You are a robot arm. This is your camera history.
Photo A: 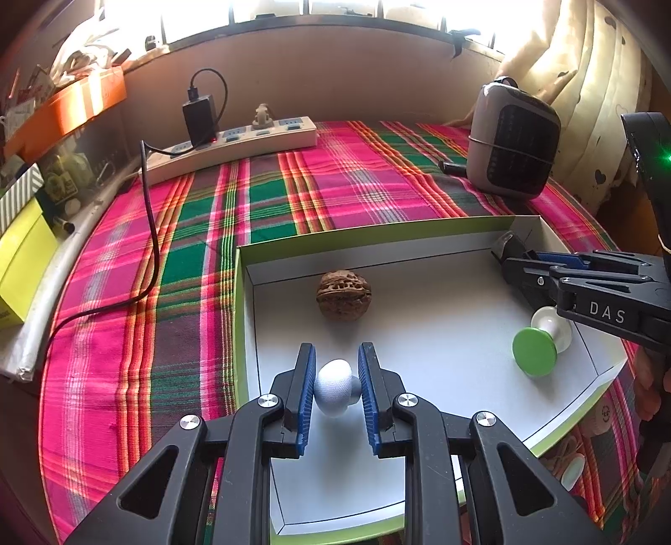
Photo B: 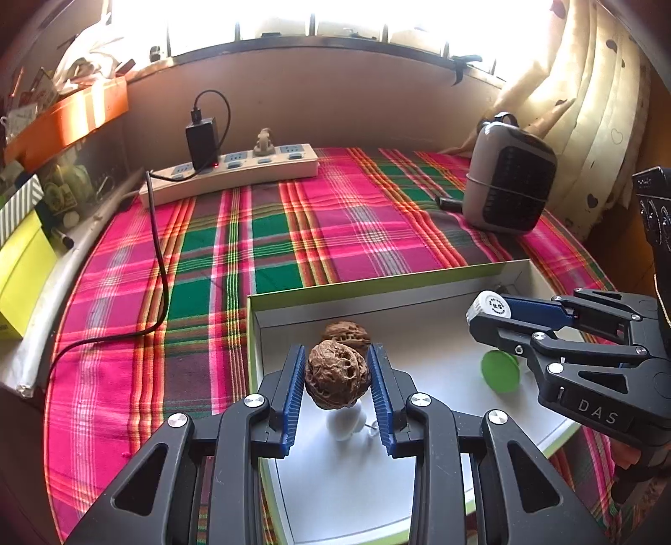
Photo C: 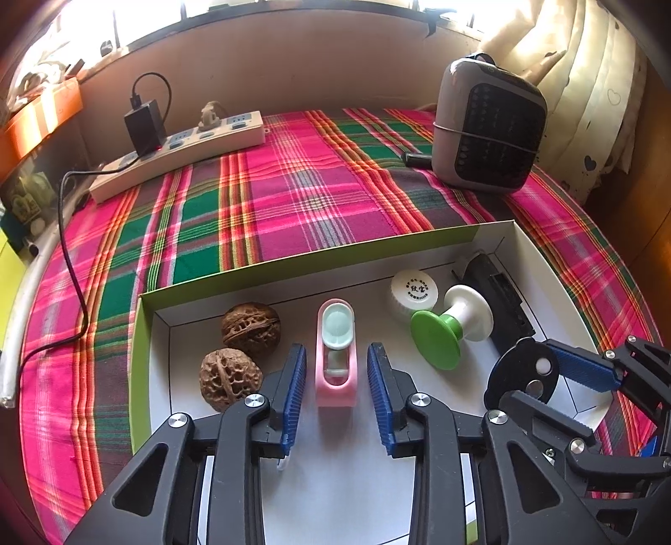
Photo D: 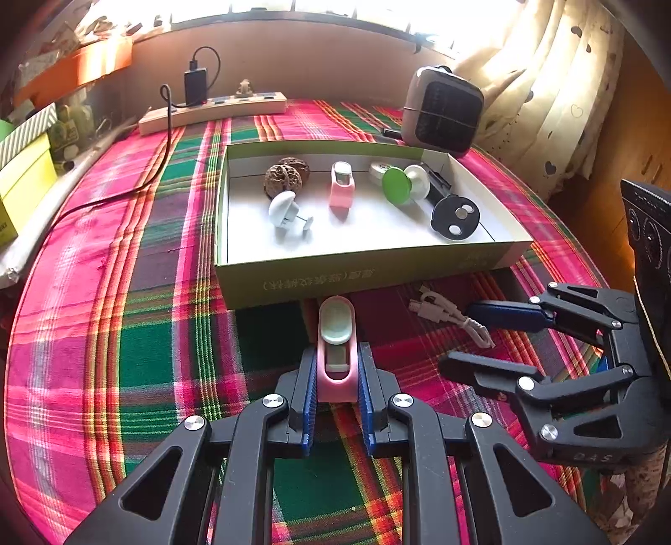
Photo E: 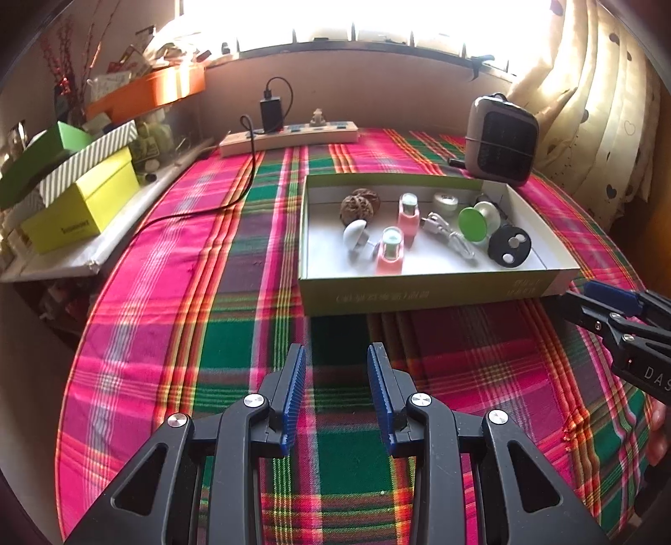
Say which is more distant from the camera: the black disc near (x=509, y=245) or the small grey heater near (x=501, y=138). The small grey heater.
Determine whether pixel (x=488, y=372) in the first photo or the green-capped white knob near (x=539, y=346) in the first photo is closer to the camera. The green-capped white knob near (x=539, y=346) in the first photo, it seems.
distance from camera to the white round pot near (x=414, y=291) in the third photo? Approximately 12.9 cm.
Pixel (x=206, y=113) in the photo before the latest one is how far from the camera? 30.4 cm.
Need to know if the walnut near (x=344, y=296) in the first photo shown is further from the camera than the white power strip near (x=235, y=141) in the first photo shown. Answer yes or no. no
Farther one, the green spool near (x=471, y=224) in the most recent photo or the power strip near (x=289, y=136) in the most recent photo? Probably the power strip.
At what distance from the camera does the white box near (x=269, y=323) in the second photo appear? The camera is 16.4 cm from the white box near (x=269, y=323) in the second photo.
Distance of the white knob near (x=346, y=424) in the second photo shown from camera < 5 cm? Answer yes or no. no
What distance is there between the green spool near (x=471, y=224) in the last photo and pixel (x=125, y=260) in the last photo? That's roughly 35.9 cm.
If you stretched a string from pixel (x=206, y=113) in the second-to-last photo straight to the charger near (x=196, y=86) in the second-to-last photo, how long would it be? approx 5.5 cm
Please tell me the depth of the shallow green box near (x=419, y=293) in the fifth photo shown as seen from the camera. About 15.7 cm.
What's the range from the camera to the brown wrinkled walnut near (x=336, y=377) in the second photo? Roughly 9.7 cm from the viewpoint.
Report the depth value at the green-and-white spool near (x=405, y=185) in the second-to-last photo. 19.8 cm from the camera.
